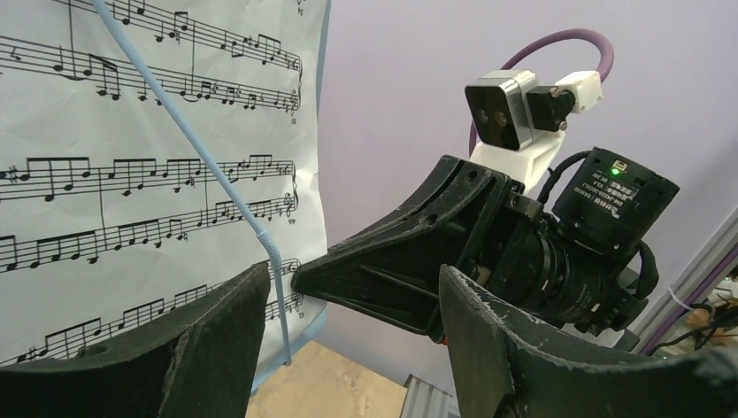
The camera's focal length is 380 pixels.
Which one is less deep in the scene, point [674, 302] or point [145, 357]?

point [145, 357]

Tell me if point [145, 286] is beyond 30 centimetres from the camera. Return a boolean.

false

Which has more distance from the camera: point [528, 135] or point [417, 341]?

point [417, 341]

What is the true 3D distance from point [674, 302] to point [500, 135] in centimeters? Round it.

54 centimetres

